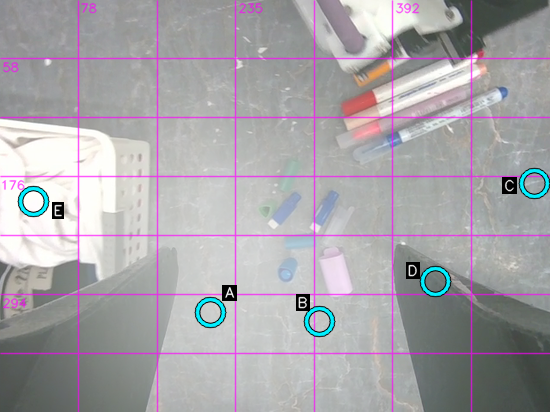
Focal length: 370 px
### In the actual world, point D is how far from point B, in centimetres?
28.7 cm.

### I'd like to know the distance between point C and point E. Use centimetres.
42.0 cm.

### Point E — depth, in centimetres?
30.5 cm.

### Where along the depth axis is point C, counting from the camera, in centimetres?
31.2 cm.

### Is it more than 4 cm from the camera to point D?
Yes.

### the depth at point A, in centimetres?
39.6 cm.

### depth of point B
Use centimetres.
37.3 cm.

